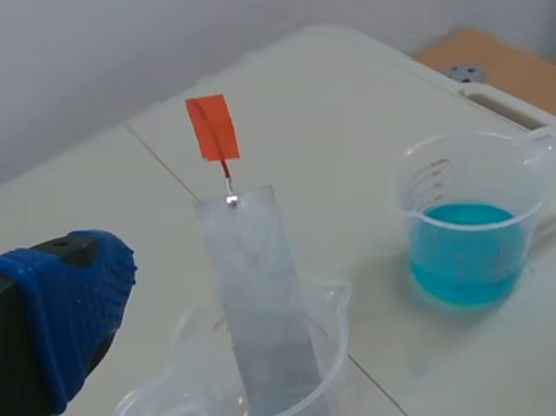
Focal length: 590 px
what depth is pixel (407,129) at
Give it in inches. I'd say 20.7in.
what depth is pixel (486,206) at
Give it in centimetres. It's about 40.9cm away.
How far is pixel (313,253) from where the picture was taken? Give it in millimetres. The depth is 442mm.
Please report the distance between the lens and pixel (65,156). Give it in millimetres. Looks like 599mm.
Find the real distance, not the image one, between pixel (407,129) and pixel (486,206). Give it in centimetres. My estimate is 13.9cm.
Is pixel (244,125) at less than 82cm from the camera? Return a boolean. True
